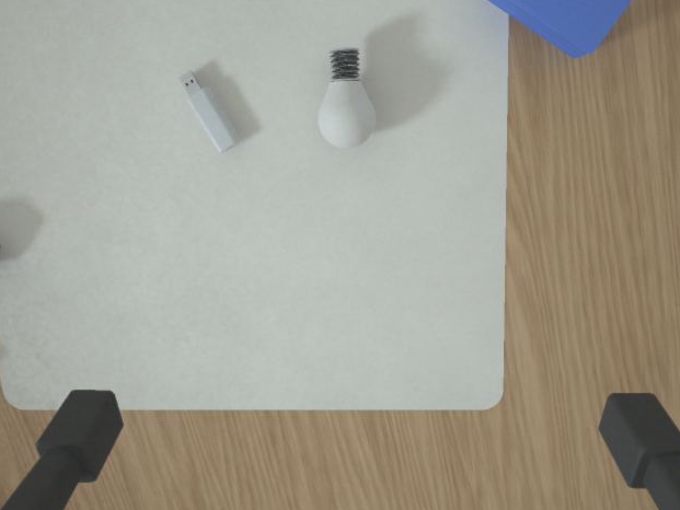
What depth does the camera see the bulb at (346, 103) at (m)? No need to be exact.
0.28m.

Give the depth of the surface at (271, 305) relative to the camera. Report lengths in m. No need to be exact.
0.34m.

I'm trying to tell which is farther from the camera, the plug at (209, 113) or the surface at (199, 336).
The surface at (199, 336).

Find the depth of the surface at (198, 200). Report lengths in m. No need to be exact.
0.33m.

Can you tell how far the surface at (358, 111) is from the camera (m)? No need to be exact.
0.28m.

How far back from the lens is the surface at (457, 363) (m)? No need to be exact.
0.34m.

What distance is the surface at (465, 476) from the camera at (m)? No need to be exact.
0.36m.

